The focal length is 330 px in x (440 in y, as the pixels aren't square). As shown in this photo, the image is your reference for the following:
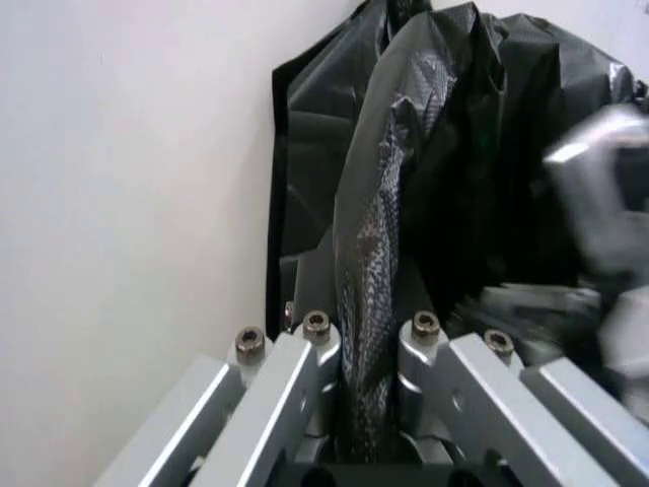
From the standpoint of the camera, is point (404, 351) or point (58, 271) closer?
point (404, 351)

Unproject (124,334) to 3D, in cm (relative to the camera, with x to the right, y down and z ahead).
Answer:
(-23.0, 7.8, 37.9)

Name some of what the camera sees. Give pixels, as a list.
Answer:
- garbage bag (377, 233)

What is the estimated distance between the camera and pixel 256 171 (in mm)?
394

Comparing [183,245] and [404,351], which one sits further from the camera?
[183,245]

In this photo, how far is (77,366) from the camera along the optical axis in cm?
36.7

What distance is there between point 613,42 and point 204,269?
72.8 cm

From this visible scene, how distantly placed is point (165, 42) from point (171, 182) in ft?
0.352

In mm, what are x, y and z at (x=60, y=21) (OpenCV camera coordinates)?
(-240, -153, 299)

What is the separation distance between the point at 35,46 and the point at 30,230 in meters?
0.132

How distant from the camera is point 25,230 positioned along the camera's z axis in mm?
323

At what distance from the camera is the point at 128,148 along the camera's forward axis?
0.340m

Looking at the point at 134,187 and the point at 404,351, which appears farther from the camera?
the point at 134,187

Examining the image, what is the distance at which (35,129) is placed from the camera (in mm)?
309

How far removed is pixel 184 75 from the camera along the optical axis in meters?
0.344

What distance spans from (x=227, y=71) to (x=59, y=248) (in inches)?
8.81

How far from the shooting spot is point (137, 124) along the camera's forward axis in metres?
0.338

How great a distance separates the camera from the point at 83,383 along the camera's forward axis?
1.226 feet
